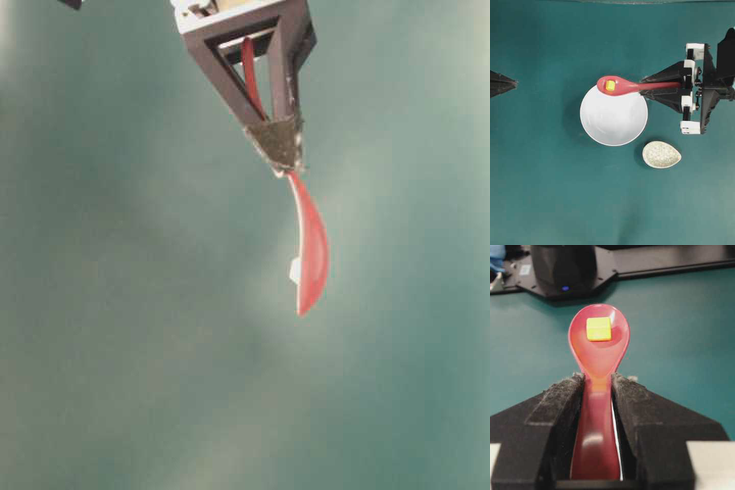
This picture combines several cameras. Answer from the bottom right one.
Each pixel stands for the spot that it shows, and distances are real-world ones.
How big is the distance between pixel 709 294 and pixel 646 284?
12.2cm

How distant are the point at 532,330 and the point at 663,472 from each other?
52.2 cm

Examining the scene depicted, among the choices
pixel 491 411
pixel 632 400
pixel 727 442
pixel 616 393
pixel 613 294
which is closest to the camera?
pixel 727 442

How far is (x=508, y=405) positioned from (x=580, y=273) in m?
0.29

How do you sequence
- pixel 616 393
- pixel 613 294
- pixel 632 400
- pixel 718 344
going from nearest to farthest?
pixel 632 400
pixel 616 393
pixel 718 344
pixel 613 294

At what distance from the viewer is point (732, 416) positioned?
1.393 feet

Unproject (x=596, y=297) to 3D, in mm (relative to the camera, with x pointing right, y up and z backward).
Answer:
(-30, 133, -630)

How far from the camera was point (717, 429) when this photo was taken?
0.09m

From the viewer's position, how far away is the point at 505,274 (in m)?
0.67

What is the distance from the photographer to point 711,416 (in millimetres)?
427

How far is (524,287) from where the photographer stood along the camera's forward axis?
0.62 meters

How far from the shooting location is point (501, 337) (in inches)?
22.05

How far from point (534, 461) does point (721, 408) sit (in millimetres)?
392

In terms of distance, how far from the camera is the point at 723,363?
0.49 m

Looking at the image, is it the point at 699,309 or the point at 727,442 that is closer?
the point at 727,442

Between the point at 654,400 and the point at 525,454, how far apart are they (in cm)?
4.9

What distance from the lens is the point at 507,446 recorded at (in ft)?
0.26

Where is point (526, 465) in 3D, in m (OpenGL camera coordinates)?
(-0.020, -0.023, -0.077)

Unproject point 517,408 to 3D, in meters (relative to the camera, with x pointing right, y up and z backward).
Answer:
(-0.030, -0.013, -0.102)

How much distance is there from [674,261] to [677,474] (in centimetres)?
67.5

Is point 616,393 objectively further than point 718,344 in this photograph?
No

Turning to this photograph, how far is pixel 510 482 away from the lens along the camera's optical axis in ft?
0.25

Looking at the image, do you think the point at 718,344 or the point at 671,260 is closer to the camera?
the point at 718,344
